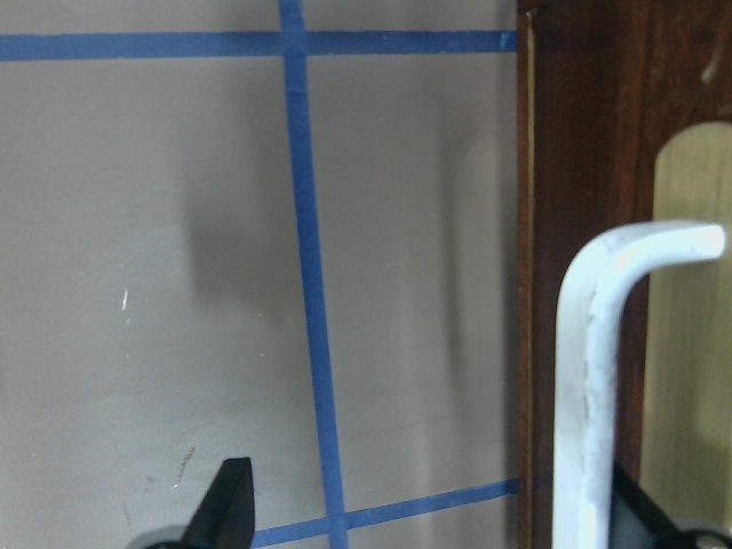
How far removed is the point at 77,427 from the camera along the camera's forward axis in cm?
24.1

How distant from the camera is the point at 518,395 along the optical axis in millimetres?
291

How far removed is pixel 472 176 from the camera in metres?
0.26

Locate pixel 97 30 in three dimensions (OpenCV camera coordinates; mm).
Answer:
(-109, -99, 211)

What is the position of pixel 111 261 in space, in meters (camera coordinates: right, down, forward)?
(-0.112, -0.007, 0.230)

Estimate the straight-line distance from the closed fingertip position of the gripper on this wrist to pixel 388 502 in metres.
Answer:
0.14

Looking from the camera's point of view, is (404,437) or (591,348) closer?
(591,348)

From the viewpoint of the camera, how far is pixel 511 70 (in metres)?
0.26

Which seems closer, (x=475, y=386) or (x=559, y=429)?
(x=559, y=429)

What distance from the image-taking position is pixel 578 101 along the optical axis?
21.6 cm

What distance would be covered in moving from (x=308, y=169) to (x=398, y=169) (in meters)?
0.04

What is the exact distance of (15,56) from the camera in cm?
20.7

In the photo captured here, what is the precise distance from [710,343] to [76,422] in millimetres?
250

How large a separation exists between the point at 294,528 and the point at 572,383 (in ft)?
0.64

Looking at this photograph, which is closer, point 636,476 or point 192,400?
point 636,476

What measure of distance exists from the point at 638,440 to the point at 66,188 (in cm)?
23.9

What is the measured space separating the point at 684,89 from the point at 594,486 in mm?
121

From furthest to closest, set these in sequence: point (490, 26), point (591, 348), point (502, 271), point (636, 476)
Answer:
point (502, 271) → point (490, 26) → point (636, 476) → point (591, 348)

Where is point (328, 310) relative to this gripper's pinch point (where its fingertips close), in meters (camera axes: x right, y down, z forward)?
(-0.032, -0.041, 0.098)

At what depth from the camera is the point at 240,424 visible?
10.20 inches

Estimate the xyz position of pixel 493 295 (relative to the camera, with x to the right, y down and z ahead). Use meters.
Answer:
(0.065, 0.010, 0.277)

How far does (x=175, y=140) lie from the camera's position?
0.744 feet

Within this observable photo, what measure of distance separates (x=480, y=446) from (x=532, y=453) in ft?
0.09

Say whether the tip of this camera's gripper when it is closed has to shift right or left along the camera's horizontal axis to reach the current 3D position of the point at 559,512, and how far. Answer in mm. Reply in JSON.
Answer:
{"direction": "right", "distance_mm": 39}

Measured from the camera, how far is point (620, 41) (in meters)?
0.19

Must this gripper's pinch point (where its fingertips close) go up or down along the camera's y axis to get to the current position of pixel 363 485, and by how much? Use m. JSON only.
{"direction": "down", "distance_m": 0.053}

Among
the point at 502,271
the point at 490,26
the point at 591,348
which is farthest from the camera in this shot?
the point at 502,271
